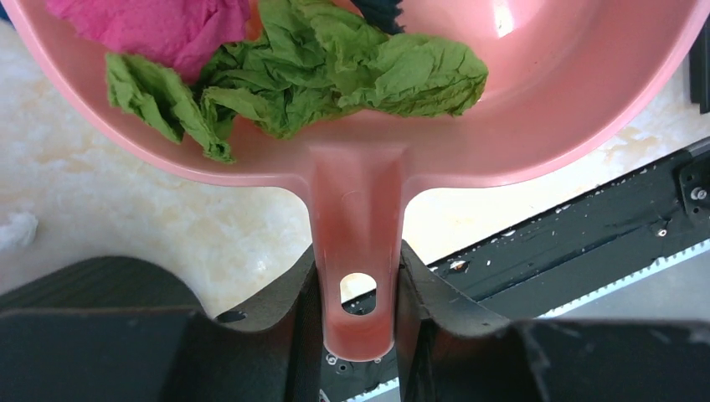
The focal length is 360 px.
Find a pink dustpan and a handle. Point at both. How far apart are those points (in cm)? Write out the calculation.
Pink dustpan: at (583, 58), depth ≈ 9.5 cm
Handle: at (356, 204), depth ≈ 10.3 cm
Gap across the image ≈ 7.2 cm
Depth gap = 10.3 − 9.5 = 0.8 cm
Distance = √(gap across the image² + depth gap²) = √(7.2² + 0.8²) = 7.2 cm
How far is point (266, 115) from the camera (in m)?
0.10
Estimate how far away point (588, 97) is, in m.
0.09
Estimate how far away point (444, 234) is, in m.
0.39
